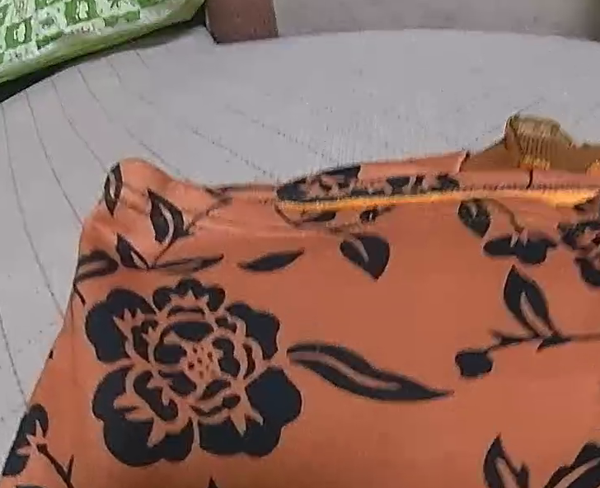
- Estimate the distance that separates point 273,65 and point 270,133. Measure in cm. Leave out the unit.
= 16.3
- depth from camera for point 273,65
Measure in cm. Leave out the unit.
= 47.9
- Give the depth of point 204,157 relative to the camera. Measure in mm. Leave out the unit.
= 337
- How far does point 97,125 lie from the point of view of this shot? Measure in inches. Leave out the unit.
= 17.4
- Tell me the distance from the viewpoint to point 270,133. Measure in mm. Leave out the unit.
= 350
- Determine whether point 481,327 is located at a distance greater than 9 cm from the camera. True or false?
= True
